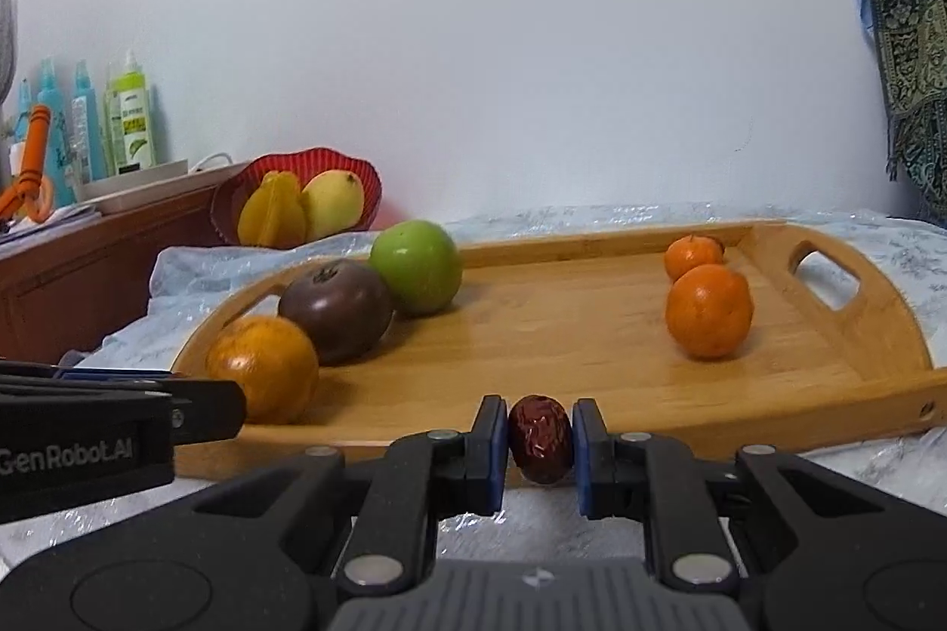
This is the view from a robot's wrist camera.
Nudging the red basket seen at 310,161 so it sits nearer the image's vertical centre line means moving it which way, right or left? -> right
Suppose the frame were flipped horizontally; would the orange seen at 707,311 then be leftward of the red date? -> yes
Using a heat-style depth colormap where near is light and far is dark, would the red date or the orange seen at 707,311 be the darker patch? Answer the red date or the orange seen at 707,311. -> the orange
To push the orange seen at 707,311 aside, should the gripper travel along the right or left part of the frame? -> right
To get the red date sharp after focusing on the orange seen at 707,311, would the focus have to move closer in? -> yes
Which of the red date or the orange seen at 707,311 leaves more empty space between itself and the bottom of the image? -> the orange
